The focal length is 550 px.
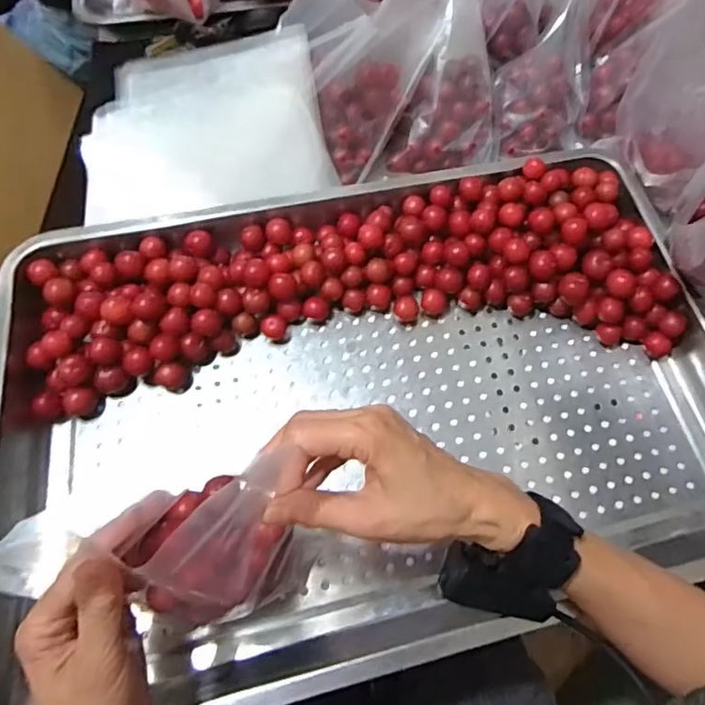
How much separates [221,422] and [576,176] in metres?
0.41

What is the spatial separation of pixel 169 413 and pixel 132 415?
1.19 inches

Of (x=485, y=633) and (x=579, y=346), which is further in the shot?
(x=579, y=346)

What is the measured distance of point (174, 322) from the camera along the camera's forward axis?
492 millimetres

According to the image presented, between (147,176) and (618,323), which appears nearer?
(618,323)

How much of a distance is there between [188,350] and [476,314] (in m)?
0.26

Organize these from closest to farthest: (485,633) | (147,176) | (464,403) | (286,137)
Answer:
(485,633)
(464,403)
(286,137)
(147,176)

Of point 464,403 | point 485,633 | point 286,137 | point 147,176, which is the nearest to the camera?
point 485,633

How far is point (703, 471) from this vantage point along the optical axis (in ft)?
1.46

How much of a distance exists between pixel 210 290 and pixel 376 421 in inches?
9.59

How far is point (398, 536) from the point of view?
12.16 inches

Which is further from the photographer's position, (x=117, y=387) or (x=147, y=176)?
(x=147, y=176)

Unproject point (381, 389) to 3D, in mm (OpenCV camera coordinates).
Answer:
(28, 30, 492)

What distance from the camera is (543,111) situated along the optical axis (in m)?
0.54

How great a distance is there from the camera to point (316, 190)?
1.753 feet

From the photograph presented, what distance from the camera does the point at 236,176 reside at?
0.56m

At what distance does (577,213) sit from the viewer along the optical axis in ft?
1.60

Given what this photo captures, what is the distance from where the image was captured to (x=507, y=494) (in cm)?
32.5

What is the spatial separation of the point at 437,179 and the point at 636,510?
1.139 ft

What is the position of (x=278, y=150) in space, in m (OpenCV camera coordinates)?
(-0.072, -0.202, 0.538)

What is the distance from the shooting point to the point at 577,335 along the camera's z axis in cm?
50.2

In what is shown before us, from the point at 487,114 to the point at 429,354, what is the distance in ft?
0.87

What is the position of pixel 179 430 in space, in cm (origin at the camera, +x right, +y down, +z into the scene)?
(-14.3, 6.2, 49.5)
